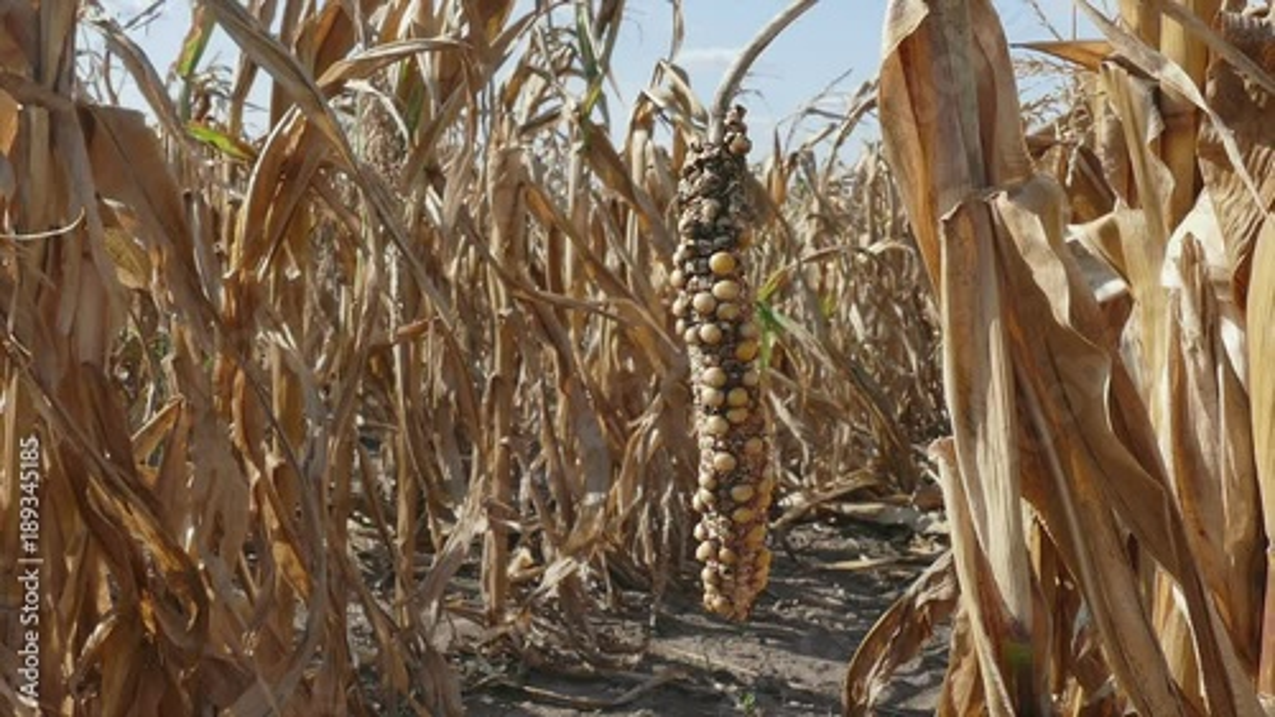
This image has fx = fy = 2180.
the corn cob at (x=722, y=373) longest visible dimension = 20 centimetres
